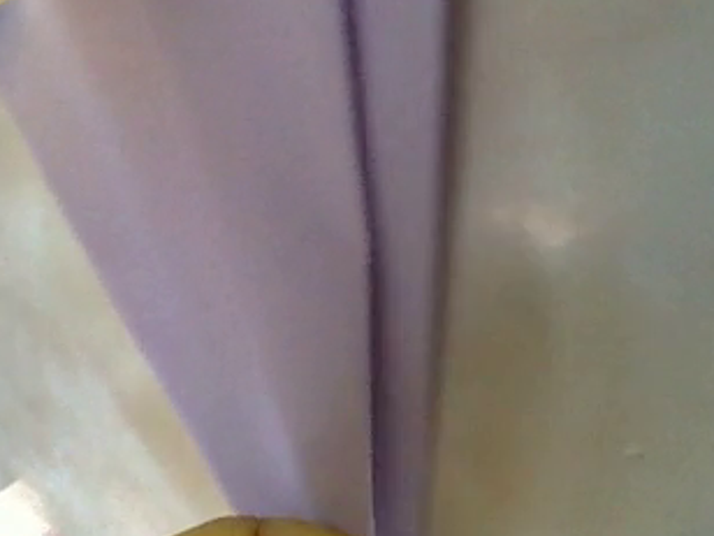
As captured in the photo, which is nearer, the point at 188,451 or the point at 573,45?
the point at 573,45

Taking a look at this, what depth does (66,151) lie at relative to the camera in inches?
4.23

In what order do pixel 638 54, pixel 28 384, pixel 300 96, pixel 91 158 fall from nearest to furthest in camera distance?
pixel 638 54, pixel 300 96, pixel 91 158, pixel 28 384

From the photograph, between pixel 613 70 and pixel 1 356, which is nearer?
pixel 613 70

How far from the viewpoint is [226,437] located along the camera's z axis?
4.08 inches

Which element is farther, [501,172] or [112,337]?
[112,337]

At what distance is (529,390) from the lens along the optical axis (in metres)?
0.072

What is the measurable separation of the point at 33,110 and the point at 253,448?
0.163ft

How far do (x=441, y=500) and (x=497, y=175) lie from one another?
0.032 metres

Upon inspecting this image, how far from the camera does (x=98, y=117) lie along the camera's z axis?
0.100m

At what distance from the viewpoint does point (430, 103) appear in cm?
6.8

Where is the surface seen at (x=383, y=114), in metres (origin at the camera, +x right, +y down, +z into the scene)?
(0.002, -0.012, 0.072)

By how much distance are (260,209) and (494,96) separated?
0.094 feet

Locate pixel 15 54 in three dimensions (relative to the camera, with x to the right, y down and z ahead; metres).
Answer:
(-0.042, -0.026, 0.108)

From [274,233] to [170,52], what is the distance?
0.021 metres

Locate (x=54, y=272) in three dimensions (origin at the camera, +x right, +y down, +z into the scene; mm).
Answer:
(-41, 1, 121)

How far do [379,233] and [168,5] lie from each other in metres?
0.031

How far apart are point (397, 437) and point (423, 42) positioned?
0.036 m

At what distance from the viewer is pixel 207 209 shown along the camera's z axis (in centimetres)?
9.1

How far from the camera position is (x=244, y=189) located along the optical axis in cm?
8.6

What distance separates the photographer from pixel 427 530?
8.6 centimetres

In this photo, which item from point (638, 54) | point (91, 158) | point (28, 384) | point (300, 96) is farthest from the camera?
point (28, 384)

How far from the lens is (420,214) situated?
0.238 ft
